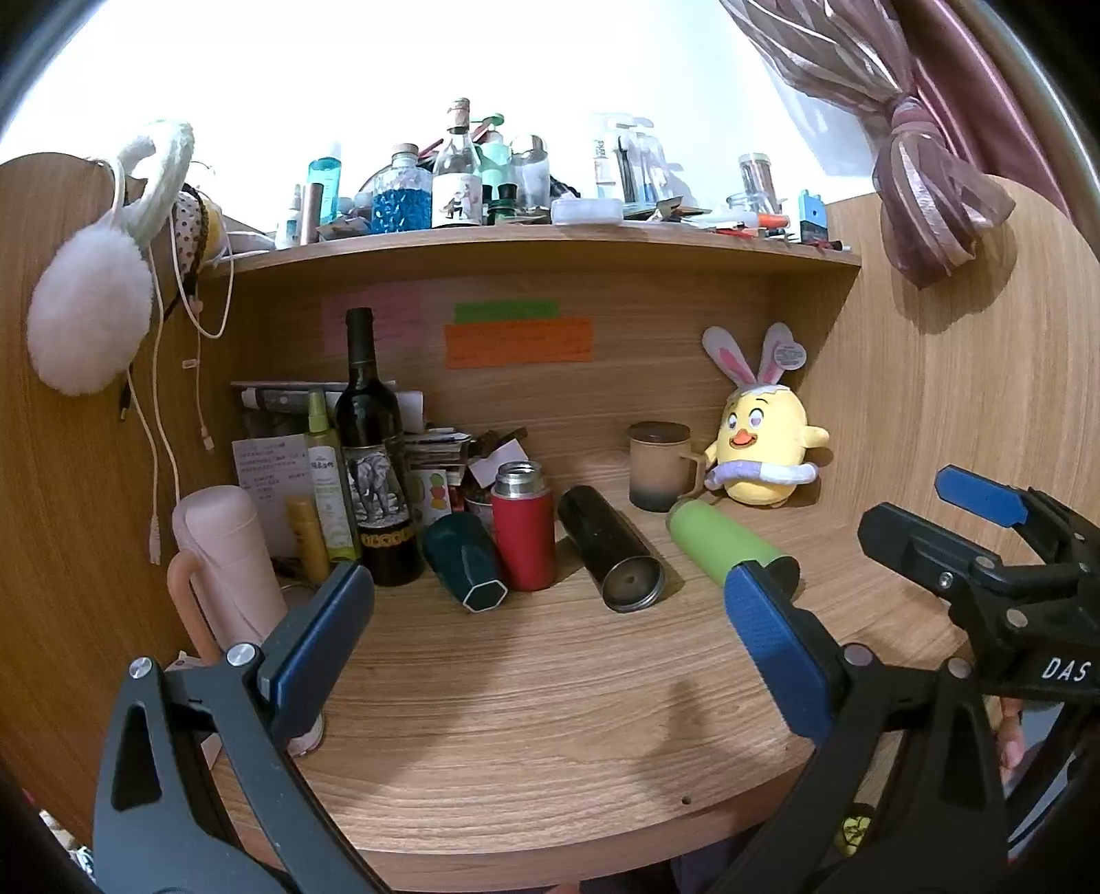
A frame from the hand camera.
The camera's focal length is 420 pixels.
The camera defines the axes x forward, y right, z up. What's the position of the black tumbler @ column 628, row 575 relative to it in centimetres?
(37.2, 7.2, -12.0)
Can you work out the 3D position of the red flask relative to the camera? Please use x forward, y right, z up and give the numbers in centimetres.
(39.2, -2.7, -4.5)
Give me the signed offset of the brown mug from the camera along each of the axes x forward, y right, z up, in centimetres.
(55.5, 15.1, -1.2)
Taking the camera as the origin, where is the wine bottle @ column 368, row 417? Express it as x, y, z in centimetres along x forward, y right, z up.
(38.3, -17.6, 2.7)
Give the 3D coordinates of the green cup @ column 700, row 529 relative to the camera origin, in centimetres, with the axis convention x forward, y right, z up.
(42.2, 16.0, -8.8)
